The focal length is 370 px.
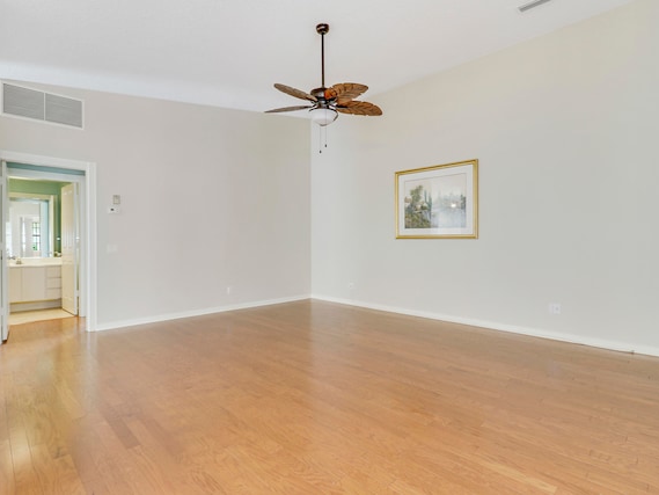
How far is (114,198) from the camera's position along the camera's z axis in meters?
5.12

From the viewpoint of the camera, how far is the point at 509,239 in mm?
4634

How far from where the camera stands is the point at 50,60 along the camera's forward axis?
4.49 metres

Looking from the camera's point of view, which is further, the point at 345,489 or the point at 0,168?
the point at 0,168

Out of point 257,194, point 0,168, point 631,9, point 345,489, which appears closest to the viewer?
point 345,489

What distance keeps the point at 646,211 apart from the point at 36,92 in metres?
6.91

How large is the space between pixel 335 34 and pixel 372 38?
0.44 metres

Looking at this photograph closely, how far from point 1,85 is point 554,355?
675 cm

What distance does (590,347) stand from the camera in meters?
3.99

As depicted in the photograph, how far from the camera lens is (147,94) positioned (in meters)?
5.57

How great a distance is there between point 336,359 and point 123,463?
2.05 metres

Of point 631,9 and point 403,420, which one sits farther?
point 631,9

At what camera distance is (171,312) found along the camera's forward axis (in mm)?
5632

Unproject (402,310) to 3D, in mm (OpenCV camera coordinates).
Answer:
(1134, 972, 5807)

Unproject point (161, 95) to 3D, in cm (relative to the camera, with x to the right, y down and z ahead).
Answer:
(-254, -230, 567)

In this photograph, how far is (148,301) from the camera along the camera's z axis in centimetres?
543

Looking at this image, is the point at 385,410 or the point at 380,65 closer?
the point at 385,410

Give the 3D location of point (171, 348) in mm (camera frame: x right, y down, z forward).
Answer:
(-1745, 1116, 4149)

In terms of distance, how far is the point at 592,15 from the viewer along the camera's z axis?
12.9 feet

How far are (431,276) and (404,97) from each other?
2737mm

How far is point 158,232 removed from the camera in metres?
5.50

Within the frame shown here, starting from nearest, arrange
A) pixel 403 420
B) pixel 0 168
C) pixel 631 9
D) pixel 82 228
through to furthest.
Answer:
pixel 403 420 < pixel 631 9 < pixel 0 168 < pixel 82 228

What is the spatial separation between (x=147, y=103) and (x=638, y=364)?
6.58 metres
